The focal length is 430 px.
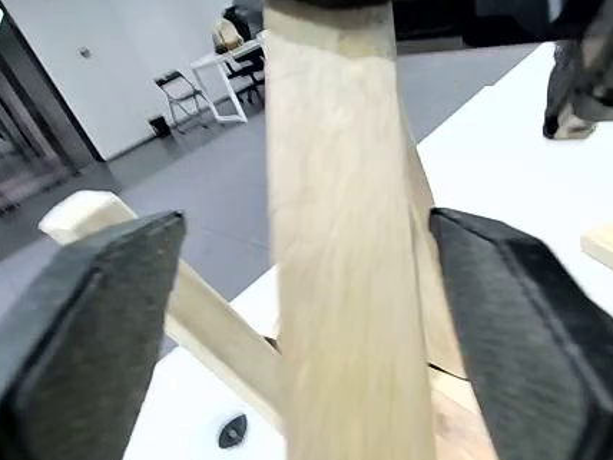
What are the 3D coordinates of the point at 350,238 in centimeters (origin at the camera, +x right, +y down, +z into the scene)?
(0.9, 0.2, 8.7)

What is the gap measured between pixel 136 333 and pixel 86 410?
0.052ft

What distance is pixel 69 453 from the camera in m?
0.07

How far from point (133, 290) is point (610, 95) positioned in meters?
0.10

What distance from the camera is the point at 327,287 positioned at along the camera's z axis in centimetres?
8.7

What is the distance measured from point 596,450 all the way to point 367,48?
0.08 metres

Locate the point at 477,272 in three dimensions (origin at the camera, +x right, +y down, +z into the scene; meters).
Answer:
(0.031, 0.008, 0.076)

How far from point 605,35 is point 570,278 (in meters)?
0.05

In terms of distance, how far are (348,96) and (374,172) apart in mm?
17

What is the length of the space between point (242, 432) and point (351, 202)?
0.35m

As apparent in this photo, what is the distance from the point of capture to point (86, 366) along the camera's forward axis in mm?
68

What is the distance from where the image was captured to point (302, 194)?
0.09 meters

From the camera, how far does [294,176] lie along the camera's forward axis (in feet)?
0.30

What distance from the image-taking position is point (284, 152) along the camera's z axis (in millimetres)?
91

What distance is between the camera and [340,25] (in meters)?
0.09

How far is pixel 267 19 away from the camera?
96 mm

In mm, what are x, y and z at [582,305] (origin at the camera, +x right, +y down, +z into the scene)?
(38, 11, 59)

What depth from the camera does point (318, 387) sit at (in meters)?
0.08
